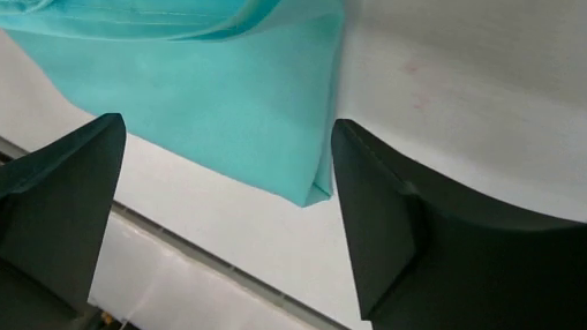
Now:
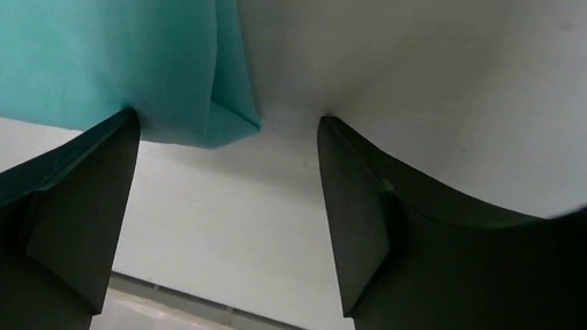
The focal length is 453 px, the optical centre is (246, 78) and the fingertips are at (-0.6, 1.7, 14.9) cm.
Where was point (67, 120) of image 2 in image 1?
[222, 169]
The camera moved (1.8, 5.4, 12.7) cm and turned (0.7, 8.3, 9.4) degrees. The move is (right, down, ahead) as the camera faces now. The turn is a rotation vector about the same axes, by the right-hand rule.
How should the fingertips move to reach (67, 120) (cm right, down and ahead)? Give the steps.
Same point in image 1: (222, 169)
Lens distortion: small
Without the rotation = (222, 169) rotated by (-0.7, -8.3, -9.4) degrees = (171, 184)
Parallax in x = 171 − 67 = 104 px
Pixels from centre = 171 − 246 = -75 px
Depth = (focal length × move right − pixels from centre × move ahead) ÷ parallax = (453 × 1.8 − (-75) × 12.7) ÷ 104 = (815.4 − (-952.5)) ÷ 104 = 1767.9 ÷ 104 = 17.0 cm
Right of the camera = (x − centre x) × depth ÷ focal length = (67 − 246) × 17.0 ÷ 453 = -6.7 cm
Down from the camera = (y − centre y) × depth ÷ focal length = (120 − 78) × 17.0 ÷ 453 = 1.6 cm
From the fingertips = (right, down, depth) − fingertips = (-6.7, 1.6, 17.0) − (-0.6, 1.7, 14.9) = (-6.1, -0.1, 2.1) cm
Between the fingers? no
